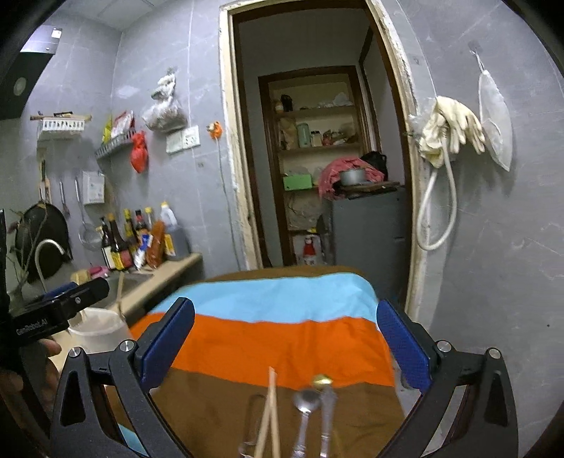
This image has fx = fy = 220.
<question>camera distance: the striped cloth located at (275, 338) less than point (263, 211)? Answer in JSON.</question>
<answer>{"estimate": true}</answer>
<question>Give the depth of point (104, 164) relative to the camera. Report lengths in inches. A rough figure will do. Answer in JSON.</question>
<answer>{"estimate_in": 32}</answer>
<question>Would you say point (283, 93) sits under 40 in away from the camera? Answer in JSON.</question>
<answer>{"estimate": false}</answer>
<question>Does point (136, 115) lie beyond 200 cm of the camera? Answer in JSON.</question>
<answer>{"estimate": false}</answer>
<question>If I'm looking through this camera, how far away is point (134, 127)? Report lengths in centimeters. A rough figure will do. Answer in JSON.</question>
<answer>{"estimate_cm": 79}</answer>
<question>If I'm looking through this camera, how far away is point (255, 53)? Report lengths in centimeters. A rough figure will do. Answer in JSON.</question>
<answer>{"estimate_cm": 161}</answer>
